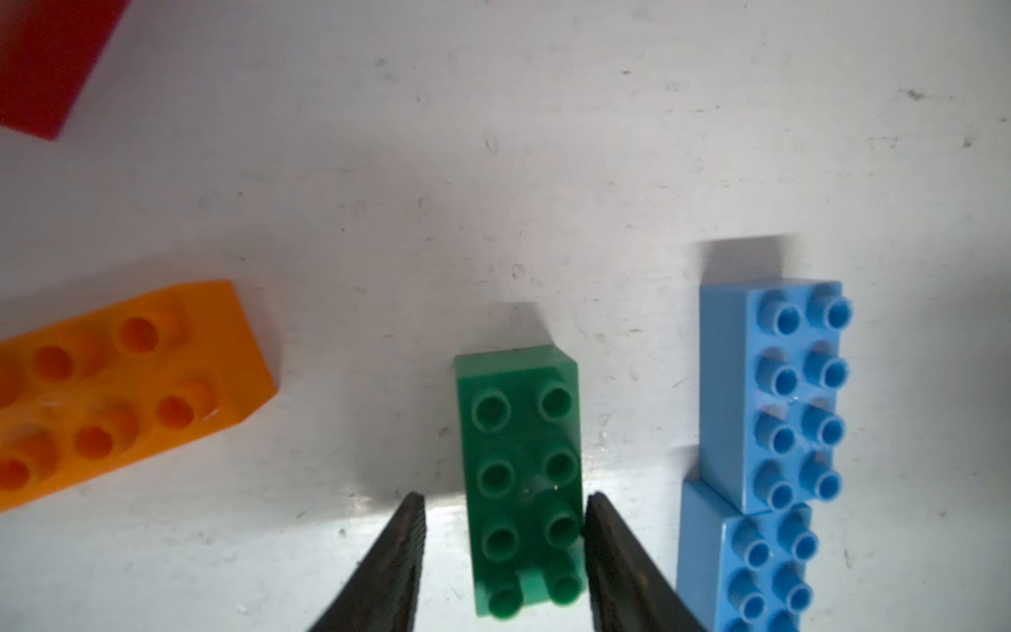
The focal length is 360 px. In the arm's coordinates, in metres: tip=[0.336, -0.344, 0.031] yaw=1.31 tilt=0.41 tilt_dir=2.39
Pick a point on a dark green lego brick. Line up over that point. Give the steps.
Dark green lego brick: pixel (520, 481)
Where the gripper would land: (503, 509)
Error right in the image ≈ 0.004 m
Error up in the image ≈ 0.008 m
Image right, in the arm's axes = (cos(yaw), sin(yaw)) = (cos(1.31), sin(1.31)) = (0.258, 0.966)
Image up, in the arm's axes = (-sin(yaw), cos(yaw)) = (-0.966, 0.258)
Move = error right * image right + error up * image up = 0.004 * (0.258, 0.966) + 0.008 * (-0.966, 0.258) = (-0.007, 0.006) m
Target = tip + move = (0.336, -0.344) + (-0.007, 0.006) = (0.329, -0.338) m
Length of the move = sqrt((-0.007)^2 + 0.006^2) = 0.009 m
Lined up already (within 0.02 m)? 0.009 < 0.02, so yes
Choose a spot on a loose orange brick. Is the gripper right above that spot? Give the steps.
Loose orange brick: pixel (120, 383)
Where the gripper would land: (503, 509)
Error right in the image ≈ -0.083 m
Error up in the image ≈ 0.039 m
Image right, in the arm's axes = (cos(yaw), sin(yaw)) = (cos(1.31), sin(1.31)) = (0.258, 0.966)
Image up, in the arm's axes = (-sin(yaw), cos(yaw)) = (-0.966, 0.258)
Move = error right * image right + error up * image up = -0.083 * (0.258, 0.966) + 0.039 * (-0.966, 0.258) = (-0.059, -0.070) m
Target = tip + move = (0.336, -0.344) + (-0.059, -0.070) = (0.277, -0.414) m
Length of the move = sqrt((-0.059)^2 + (-0.070)^2) = 0.092 m
Lined up (within 0.02 m)? 0.092 >= 0.02, so no
